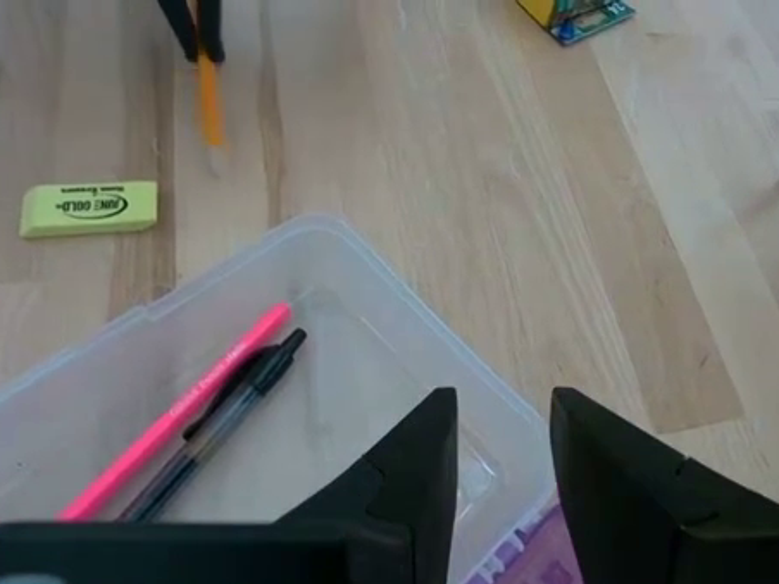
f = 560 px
The planar move that aligns the end effector with the pink pen at 157,433 is eleven centimetres to the left and five centimetres down.
The planar move that aligns the end effector with the black pen at 223,414 is nine centimetres to the left and five centimetres down.
The pink pen at 157,433 lies ahead of the gripper tips, along the gripper axis, by seven centimetres.
Looking down the gripper's axis, the fingertips are behind the black pen at 223,414 by seven centimetres.
